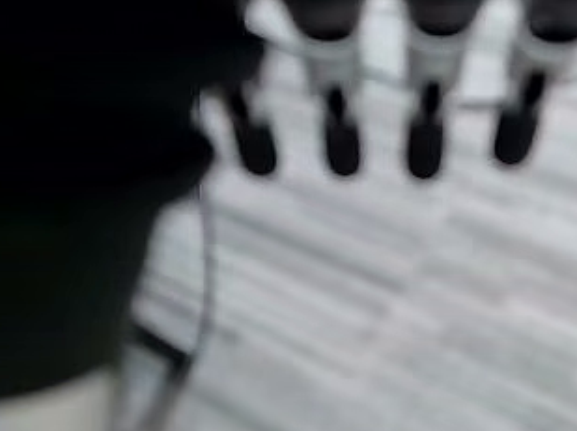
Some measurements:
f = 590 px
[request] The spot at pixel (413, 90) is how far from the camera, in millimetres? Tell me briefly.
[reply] Roughly 151 millimetres from the viewpoint.
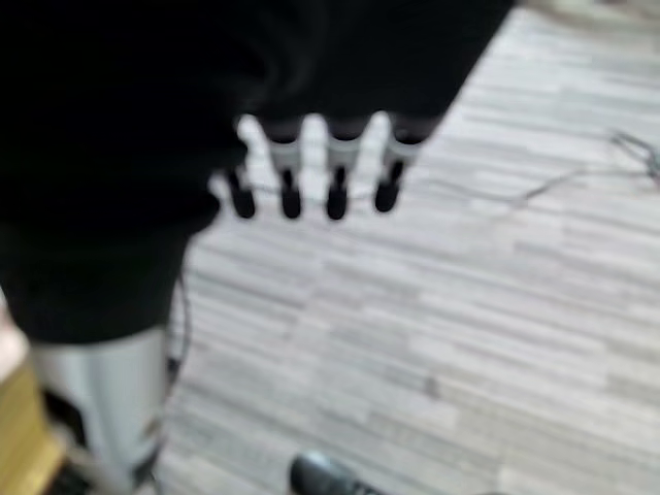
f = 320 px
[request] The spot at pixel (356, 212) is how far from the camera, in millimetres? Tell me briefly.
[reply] Roughly 829 millimetres from the viewpoint.
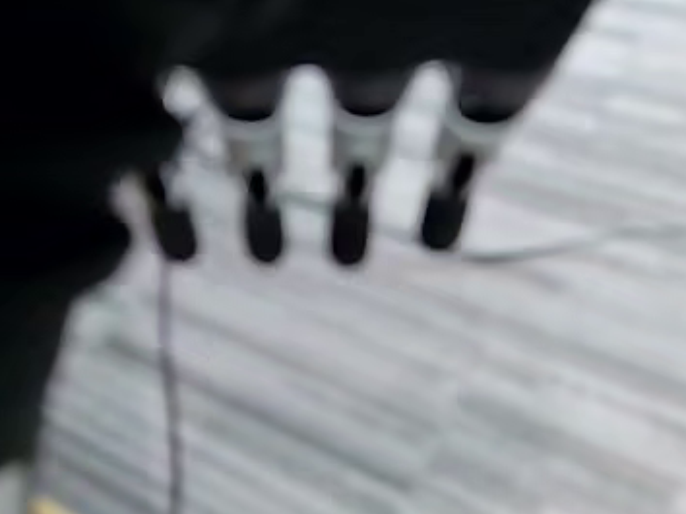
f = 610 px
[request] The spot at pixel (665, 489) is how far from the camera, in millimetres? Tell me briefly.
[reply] Roughly 585 millimetres from the viewpoint.
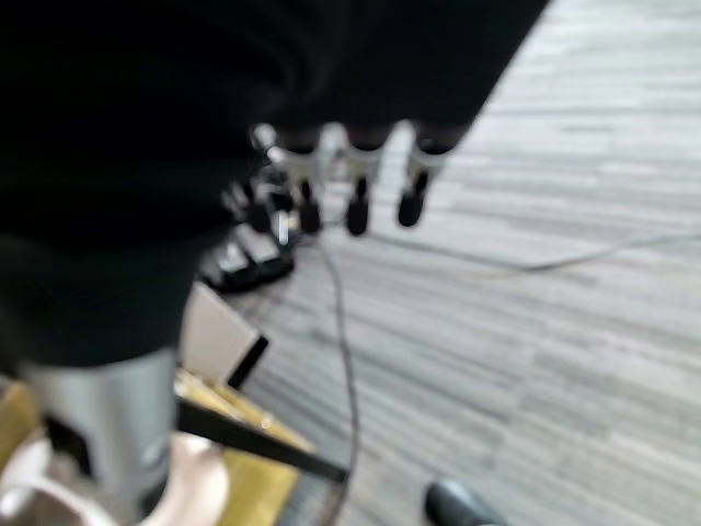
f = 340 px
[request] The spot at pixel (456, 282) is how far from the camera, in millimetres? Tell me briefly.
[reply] Roughly 724 millimetres from the viewpoint.
